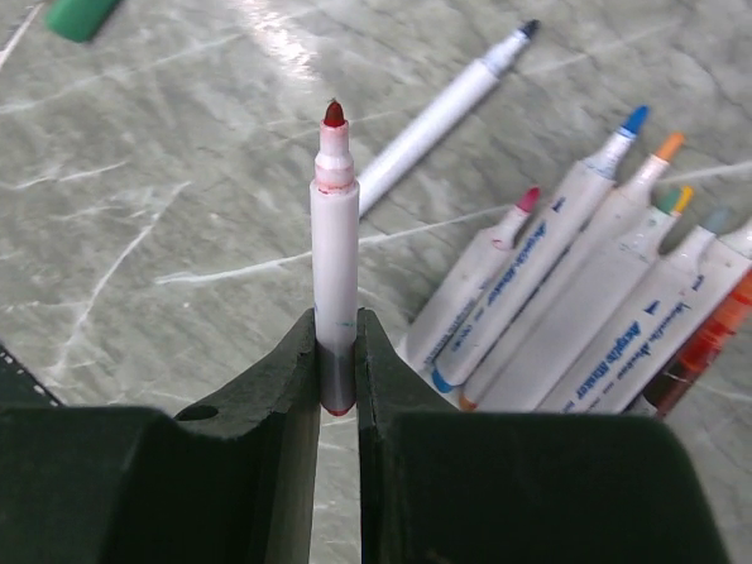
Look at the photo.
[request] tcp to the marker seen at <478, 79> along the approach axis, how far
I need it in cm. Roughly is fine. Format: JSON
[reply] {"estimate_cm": 5}
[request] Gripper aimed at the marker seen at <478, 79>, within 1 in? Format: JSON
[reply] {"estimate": false}
